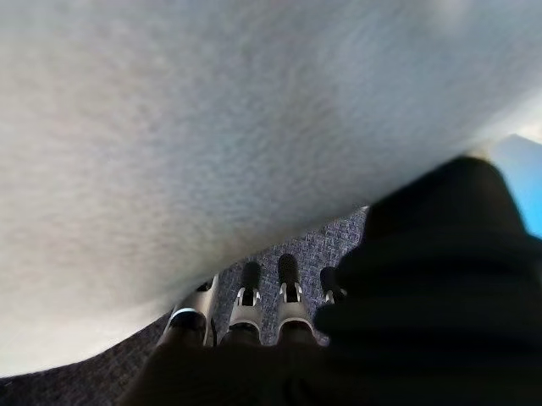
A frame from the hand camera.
**Question:** What's the distance to the spot at (442, 325) from the camera position in m? Digits only.
**Answer:** 0.042

